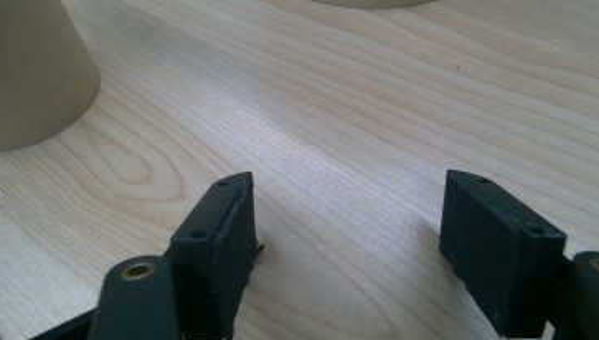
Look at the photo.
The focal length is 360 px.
Compute the depth difference, point (550,55) minus point (22,42). (in centimetres)
4 cm
Next: point (93,243) or point (517,63), which is closer to the camera?
point (93,243)
Please estimate how far point (550,55) lies from point (45,322). (in centimetres)
21 cm
Say the depth of point (45,322). (in centimetres)
10 cm
Camera distance of point (282,207) (centimetres)?
12 cm
